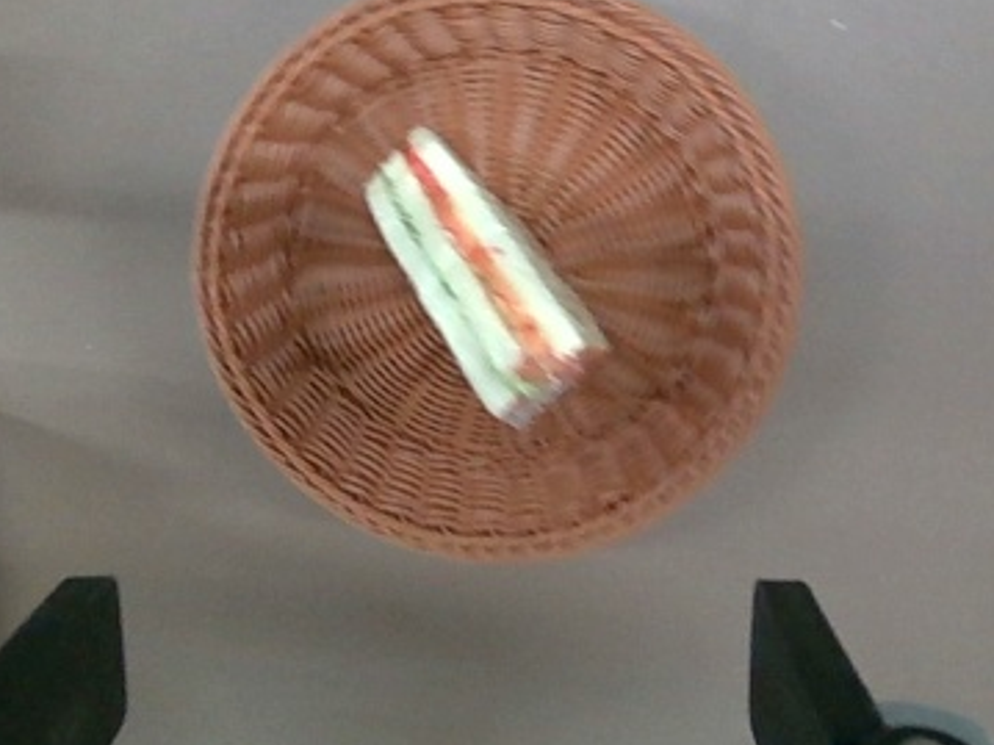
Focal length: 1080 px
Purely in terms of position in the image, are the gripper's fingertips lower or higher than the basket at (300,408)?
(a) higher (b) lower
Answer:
b
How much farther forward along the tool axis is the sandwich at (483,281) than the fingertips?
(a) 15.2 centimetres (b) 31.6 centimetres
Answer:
b
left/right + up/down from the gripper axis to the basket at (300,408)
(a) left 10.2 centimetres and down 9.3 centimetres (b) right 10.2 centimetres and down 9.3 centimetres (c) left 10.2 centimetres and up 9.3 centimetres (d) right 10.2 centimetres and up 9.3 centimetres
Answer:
a
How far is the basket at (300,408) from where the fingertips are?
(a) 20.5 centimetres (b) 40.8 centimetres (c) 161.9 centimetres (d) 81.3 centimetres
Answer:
b
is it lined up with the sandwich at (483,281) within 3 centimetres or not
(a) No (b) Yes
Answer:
b
